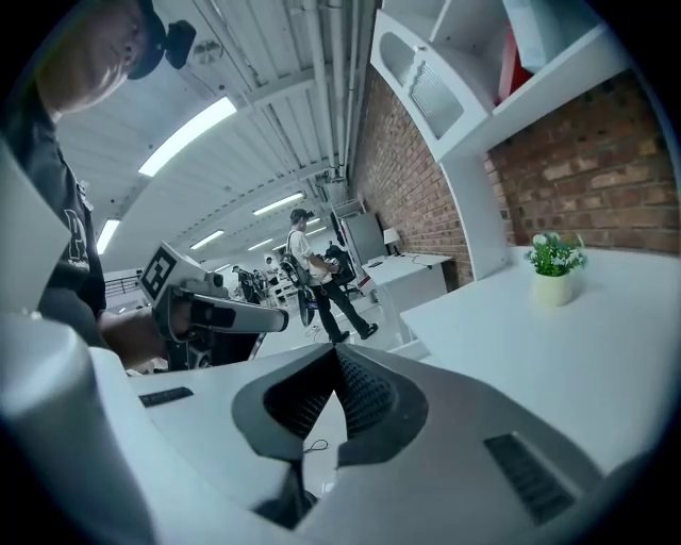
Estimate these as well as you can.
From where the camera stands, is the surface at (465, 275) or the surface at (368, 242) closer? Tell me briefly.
Looks like the surface at (465, 275).
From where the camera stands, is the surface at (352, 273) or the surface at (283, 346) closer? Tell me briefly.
Looks like the surface at (283, 346).
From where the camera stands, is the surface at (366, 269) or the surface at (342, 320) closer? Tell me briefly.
Looks like the surface at (366, 269).
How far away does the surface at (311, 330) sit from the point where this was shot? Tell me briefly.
8.5 feet or so.
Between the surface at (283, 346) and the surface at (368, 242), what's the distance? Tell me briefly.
That's roughly 7.1 feet.
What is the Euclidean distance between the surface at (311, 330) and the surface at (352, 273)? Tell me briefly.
approx 5.0 feet
